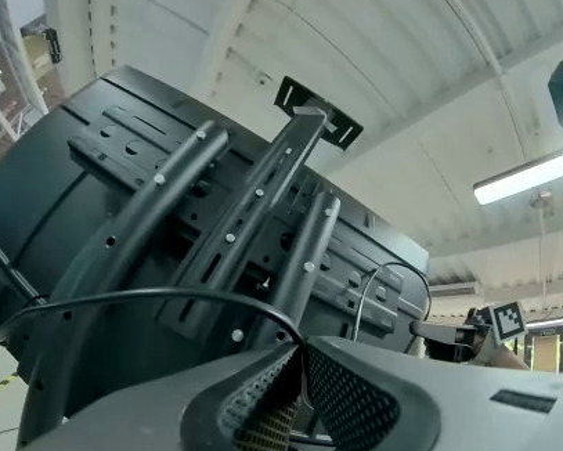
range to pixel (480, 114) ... 3.5 feet.
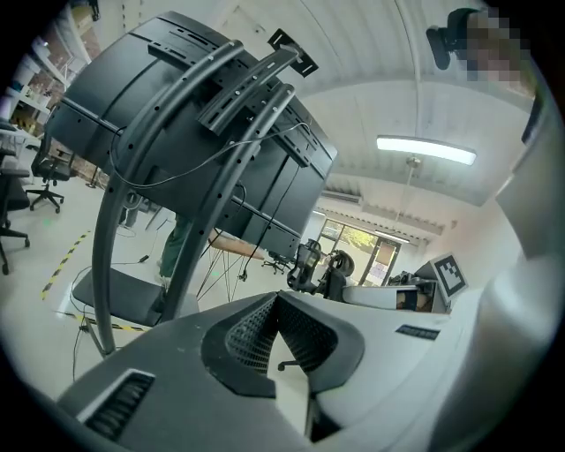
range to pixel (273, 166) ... 1.6 feet.
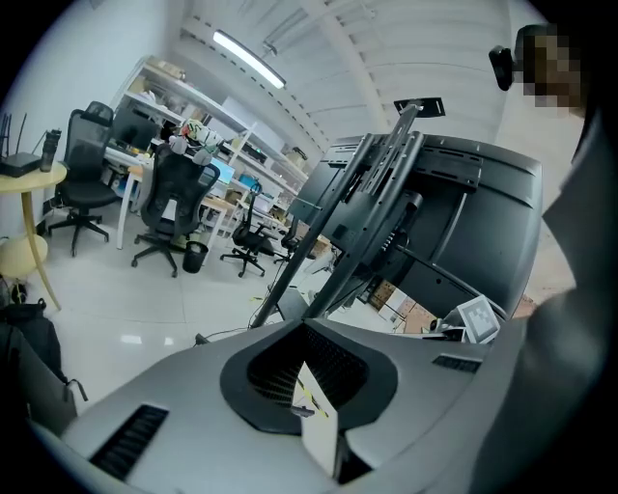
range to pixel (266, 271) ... 7.6 feet.
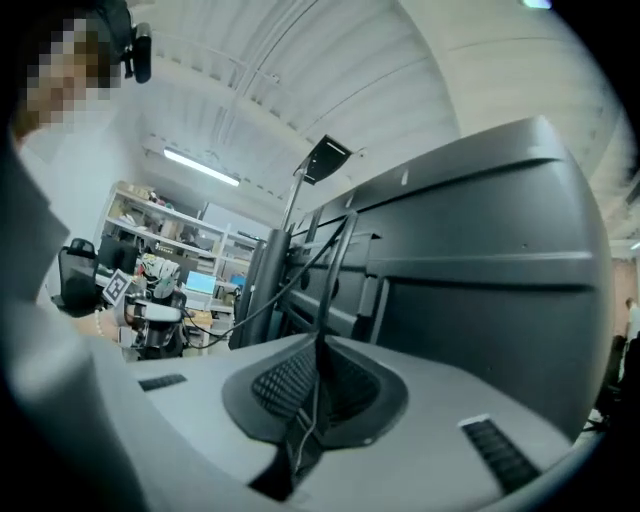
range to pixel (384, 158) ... 5.3 feet.
